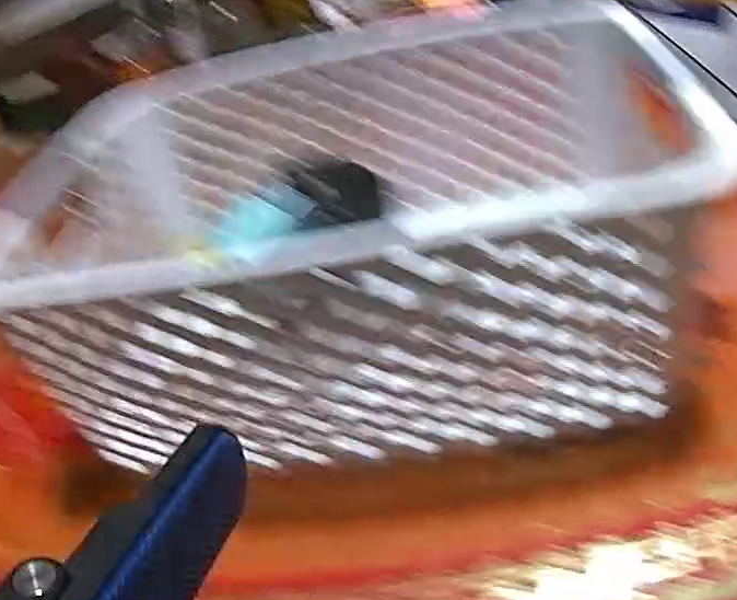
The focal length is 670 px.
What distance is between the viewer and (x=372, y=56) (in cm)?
36.5

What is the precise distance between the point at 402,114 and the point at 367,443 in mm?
202

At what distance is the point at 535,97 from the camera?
0.365 metres

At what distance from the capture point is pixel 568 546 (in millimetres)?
236

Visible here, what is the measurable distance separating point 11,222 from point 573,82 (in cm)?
30.7

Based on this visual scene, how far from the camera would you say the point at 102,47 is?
0.774m

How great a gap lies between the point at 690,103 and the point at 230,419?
0.695ft

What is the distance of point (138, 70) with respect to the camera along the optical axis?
79.7 cm

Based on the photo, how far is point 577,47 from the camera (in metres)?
0.340

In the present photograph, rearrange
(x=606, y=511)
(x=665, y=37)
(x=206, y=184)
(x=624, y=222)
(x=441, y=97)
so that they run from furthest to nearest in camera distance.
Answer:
(x=665, y=37)
(x=206, y=184)
(x=441, y=97)
(x=606, y=511)
(x=624, y=222)

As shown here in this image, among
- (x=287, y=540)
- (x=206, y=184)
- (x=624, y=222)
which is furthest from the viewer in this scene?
(x=206, y=184)

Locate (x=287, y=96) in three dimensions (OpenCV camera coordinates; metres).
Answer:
(-0.052, -0.118, 0.386)

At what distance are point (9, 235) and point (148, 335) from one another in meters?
0.111

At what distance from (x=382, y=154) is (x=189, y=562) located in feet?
1.075

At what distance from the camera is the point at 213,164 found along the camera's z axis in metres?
0.415

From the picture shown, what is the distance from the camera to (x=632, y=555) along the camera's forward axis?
22.5 cm

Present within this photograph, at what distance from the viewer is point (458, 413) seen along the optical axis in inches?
9.87

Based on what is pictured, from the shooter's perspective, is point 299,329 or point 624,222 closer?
point 624,222

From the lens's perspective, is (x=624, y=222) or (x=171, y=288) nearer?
(x=624, y=222)

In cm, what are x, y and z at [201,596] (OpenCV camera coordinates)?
(-7.6, 12.4, 26.1)

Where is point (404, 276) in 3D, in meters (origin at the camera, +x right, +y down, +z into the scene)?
(0.011, -0.007, 0.202)

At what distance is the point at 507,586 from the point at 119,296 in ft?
0.559

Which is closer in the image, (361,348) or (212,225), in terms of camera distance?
(361,348)
